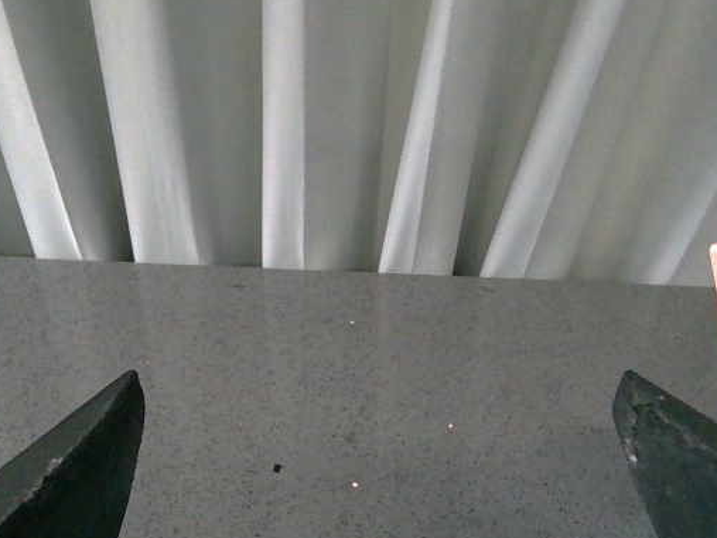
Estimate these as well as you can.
<question>What's the distance from my viewpoint to the spot at (608, 232)?</question>
<answer>Close to 659 mm.</answer>
<question>what is distance of the spot at (125, 85) to the camera</question>
<answer>About 517 mm from the camera.</answer>
<question>Can you tell how far the spot at (511, 221) is from the camera?</question>
<answer>Its depth is about 618 mm.</answer>
<question>What's the z-distance of the spot at (17, 33) from the camera?</question>
<answer>About 482 mm.</answer>
<question>In this image, is the spot at (2, 186) over 1000 mm away from the camera?</question>
<answer>No.</answer>
<question>Depth to the spot at (422, 391), please.</question>
<answer>That's 494 mm.</answer>
